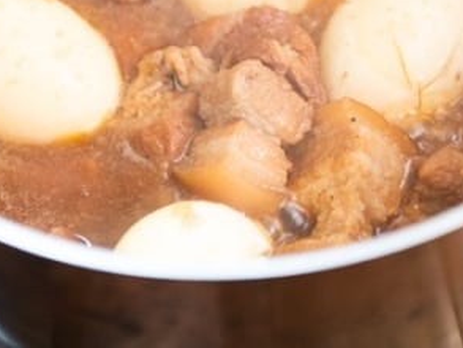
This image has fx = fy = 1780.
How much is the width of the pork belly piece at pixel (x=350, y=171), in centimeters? 3.4 cm
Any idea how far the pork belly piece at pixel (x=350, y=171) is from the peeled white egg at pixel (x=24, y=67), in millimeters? 91 mm
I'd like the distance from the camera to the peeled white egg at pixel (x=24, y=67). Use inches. 18.2 in
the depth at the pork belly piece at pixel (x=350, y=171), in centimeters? 43.4 cm
